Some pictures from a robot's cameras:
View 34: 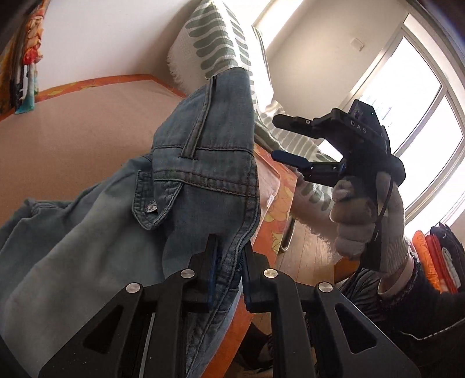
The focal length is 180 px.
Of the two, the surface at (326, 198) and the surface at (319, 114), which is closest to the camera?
the surface at (326, 198)
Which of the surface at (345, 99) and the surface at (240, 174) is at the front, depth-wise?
the surface at (240, 174)
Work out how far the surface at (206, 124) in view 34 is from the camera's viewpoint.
119 millimeters
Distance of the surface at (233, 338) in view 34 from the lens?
146 millimeters
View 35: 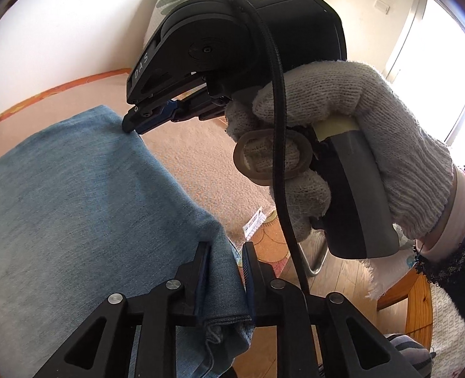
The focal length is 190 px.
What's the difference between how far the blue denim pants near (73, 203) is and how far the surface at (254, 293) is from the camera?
48 millimeters
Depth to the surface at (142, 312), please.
62 millimeters
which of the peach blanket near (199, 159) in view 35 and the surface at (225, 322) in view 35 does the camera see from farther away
the peach blanket near (199, 159) in view 35
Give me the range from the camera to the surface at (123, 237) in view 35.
130 millimeters
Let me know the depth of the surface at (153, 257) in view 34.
144 millimeters
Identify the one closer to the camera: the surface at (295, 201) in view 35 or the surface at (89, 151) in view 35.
the surface at (295, 201) in view 35
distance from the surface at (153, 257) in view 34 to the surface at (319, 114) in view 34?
1387 millimeters
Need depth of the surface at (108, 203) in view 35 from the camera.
139 millimeters
